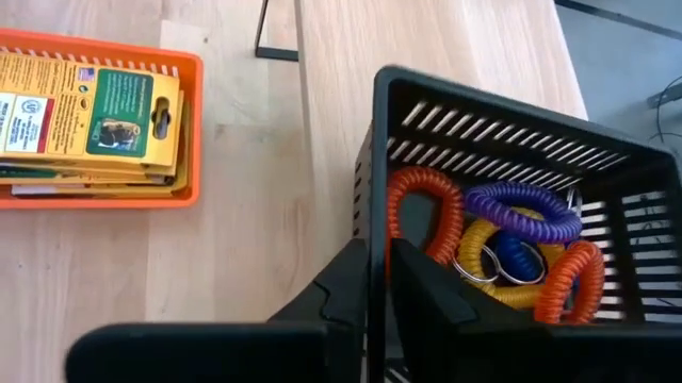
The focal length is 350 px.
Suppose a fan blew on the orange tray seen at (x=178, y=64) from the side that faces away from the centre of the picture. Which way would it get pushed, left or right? right
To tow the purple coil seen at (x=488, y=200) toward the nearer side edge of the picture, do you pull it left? no
